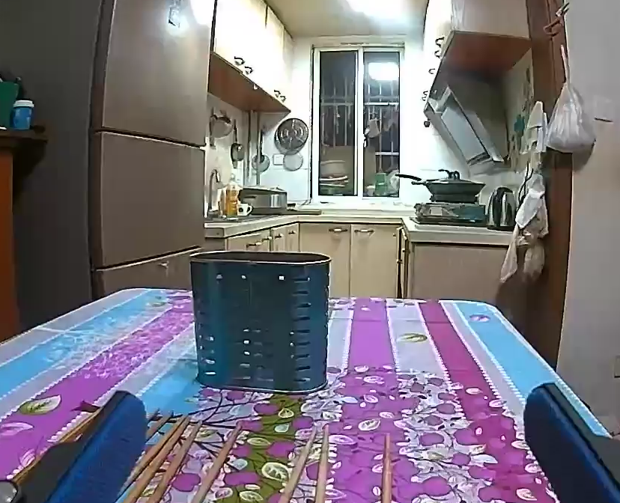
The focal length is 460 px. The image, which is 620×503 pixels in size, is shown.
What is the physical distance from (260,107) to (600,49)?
2693 mm

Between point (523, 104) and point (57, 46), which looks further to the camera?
point (523, 104)

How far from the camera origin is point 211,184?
311.3 centimetres

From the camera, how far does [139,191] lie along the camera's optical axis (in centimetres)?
121.3

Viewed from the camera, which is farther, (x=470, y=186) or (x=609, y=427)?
(x=470, y=186)

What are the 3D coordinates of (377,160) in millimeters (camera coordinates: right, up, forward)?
(576, 782, 3870)

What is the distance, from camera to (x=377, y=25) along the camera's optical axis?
3.356 metres

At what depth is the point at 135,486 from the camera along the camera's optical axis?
29.0cm

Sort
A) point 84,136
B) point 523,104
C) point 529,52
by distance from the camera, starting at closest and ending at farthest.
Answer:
point 84,136 → point 529,52 → point 523,104

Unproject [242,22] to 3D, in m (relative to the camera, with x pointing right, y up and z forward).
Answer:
(-0.417, 1.371, 2.491)

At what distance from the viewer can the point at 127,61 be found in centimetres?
110.0

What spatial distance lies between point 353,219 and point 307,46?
165.5 centimetres

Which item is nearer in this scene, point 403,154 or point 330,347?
point 330,347

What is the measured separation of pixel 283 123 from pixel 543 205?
2.653m

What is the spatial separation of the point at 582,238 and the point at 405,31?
2.684m

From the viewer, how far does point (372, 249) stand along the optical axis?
3338 mm

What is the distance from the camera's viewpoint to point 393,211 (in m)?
3.496

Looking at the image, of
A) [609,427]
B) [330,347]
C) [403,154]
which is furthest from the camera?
[403,154]

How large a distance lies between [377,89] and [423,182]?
1.593 m

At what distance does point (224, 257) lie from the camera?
0.517m

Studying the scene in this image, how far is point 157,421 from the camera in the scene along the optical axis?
39.8cm

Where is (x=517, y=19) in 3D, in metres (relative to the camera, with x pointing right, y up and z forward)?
(0.884, 1.025, 1.674)

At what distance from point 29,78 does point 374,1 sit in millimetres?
2527
